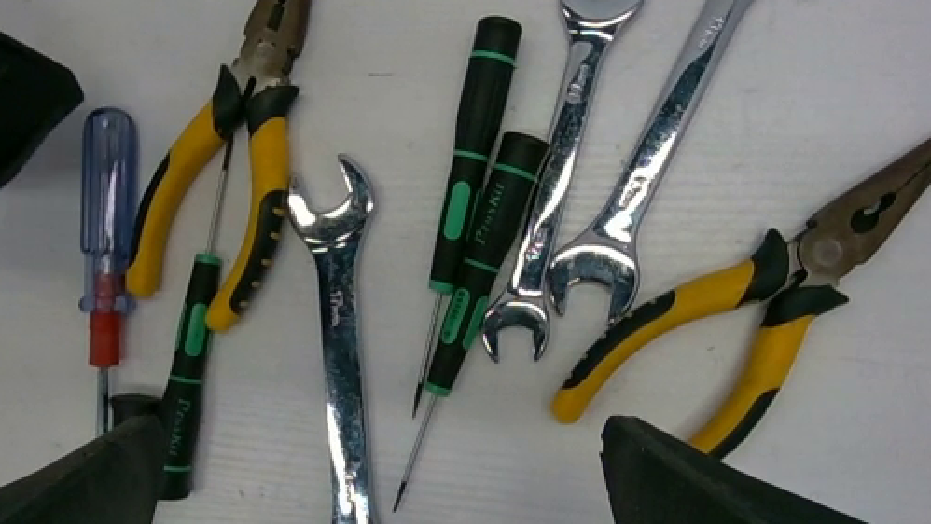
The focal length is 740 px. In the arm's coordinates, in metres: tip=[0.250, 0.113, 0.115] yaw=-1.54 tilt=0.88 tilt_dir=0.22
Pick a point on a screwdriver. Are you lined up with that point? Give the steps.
Screwdriver: pixel (497, 38)
Where the gripper would land if it went straight down: (459, 391)
Gap right in the picture ≈ 0.018 m
Gap up in the picture ≈ 0.124 m
Picture right, in the arm's axes = (cos(yaw), sin(yaw)) = (cos(-1.54), sin(-1.54)) = (0.031, -1.000)
Picture up, in the arm's axes = (-sin(yaw), cos(yaw)) = (1.000, 0.031)
Move = gap right · picture right + gap up · picture up = 0.018 · (0.031, -1.000) + 0.124 · (1.000, 0.031) = (0.125, -0.014) m
Target = tip + move = (0.250, 0.113) + (0.125, -0.014) = (0.375, 0.099) m
Length of the move = √(0.125² + (-0.014)²) = 0.126 m
Lined up (within 0.02 m)? 0.126 ≥ 0.02, so no
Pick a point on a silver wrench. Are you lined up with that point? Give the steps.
Silver wrench: pixel (592, 19)
Where the gripper would land if it went straight down: (459, 391)
Gap right in the picture ≈ 0.050 m
Gap up in the picture ≈ 0.133 m
Picture right, in the arm's axes = (cos(yaw), sin(yaw)) = (cos(-1.54), sin(-1.54)) = (0.031, -1.000)
Picture up, in the arm's axes = (-sin(yaw), cos(yaw)) = (1.000, 0.031)
Move = gap right · picture right + gap up · picture up = 0.050 · (0.031, -1.000) + 0.133 · (1.000, 0.031) = (0.135, -0.046) m
Target = tip + move = (0.250, 0.113) + (0.135, -0.046) = (0.385, 0.067) m
Length of the move = √(0.135² + (-0.046)²) = 0.143 m
Lined up (within 0.02 m)? 0.143 ≥ 0.02, so no
